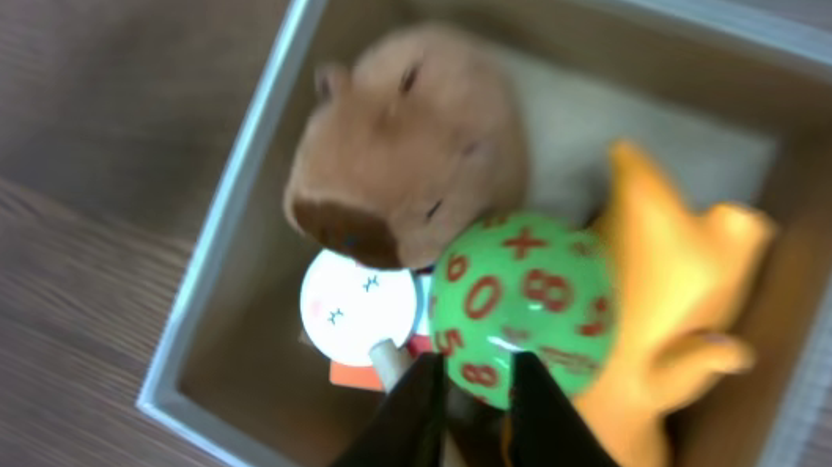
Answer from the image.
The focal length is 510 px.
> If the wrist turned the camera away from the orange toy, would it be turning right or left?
left
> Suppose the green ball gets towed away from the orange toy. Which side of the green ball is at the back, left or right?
right
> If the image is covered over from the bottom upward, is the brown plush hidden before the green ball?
no
